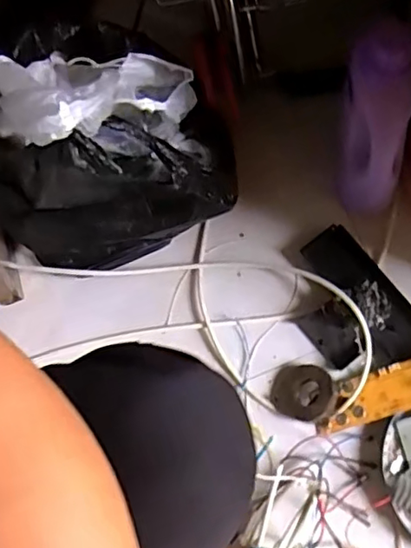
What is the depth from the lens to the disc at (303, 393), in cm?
70.0
